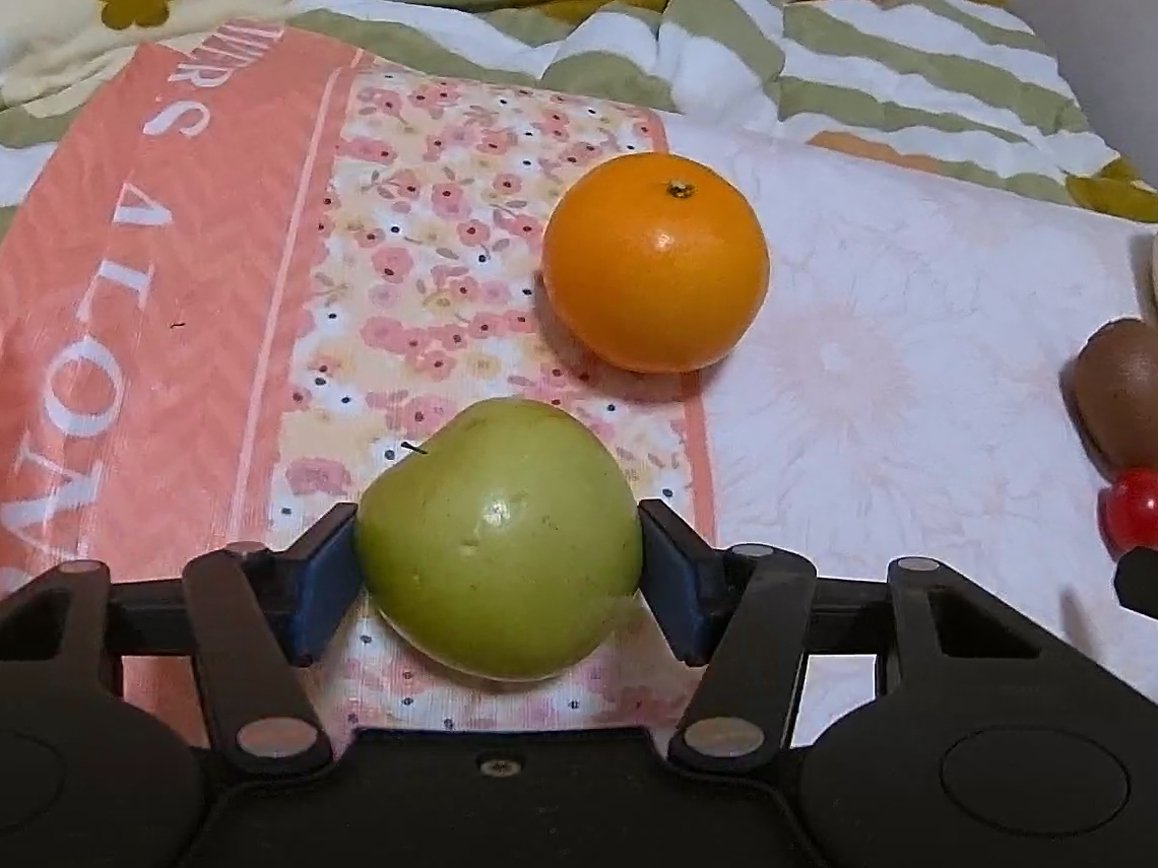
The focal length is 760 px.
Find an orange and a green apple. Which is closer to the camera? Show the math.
Orange: pixel (652, 248), depth ≈ 17.2 cm
Green apple: pixel (500, 545), depth ≈ 12.2 cm
Depths: 12.2 < 17.2
Closer to the camera: green apple
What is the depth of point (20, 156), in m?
0.438
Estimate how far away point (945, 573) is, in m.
0.093
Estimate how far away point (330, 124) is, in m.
0.227
